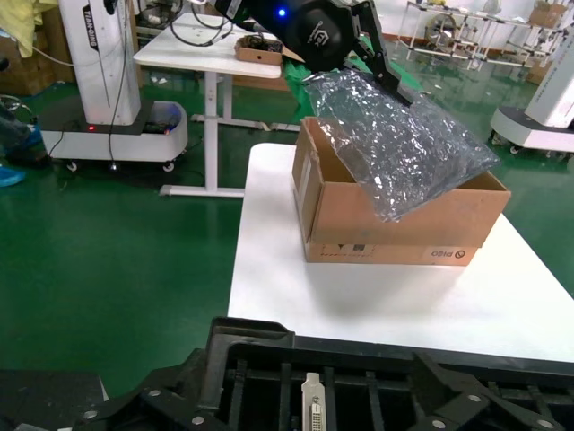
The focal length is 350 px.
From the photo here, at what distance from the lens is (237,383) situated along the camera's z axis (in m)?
0.29

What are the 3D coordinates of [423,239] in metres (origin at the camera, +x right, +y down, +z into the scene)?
(0.230, 0.037, 0.598)

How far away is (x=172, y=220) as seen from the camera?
173.5 cm

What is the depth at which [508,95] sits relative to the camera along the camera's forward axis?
4.63 m

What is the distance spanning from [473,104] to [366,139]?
4444 mm

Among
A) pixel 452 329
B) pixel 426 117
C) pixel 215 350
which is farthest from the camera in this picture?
pixel 452 329

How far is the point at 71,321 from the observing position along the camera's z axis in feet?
4.05

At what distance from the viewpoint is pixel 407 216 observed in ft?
1.85

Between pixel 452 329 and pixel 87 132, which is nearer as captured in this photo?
pixel 452 329

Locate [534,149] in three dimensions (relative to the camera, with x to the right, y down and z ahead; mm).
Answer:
(2146, -598, 3043)

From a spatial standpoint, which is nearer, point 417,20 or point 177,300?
point 177,300

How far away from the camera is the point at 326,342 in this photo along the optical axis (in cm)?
31.6

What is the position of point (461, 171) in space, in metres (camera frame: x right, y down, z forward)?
(0.196, -0.052, 0.398)

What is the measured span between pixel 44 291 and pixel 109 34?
116.5cm

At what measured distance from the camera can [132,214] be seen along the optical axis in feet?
5.69

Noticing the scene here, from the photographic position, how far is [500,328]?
1.792 ft

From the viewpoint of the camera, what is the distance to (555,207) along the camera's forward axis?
7.786 feet

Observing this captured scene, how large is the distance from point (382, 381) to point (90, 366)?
1126 millimetres

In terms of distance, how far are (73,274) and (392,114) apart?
1452mm

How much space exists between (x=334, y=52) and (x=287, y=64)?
4.140ft

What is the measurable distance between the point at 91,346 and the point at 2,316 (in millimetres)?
351

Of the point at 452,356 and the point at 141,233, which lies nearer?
the point at 452,356

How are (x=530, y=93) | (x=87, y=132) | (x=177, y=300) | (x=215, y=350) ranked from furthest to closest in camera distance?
(x=530, y=93) → (x=87, y=132) → (x=177, y=300) → (x=215, y=350)
